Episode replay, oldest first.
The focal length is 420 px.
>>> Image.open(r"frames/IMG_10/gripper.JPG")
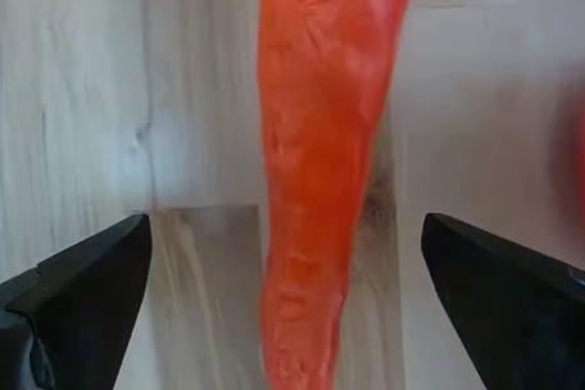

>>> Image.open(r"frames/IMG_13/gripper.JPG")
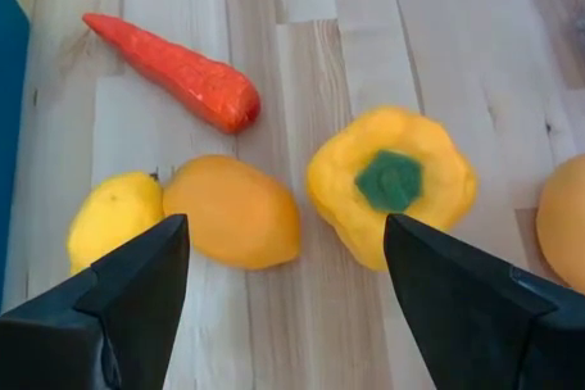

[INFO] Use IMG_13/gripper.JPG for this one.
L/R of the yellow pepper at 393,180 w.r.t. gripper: Right.
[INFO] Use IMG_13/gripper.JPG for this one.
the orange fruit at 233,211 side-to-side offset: Left: 1.8 centimetres.
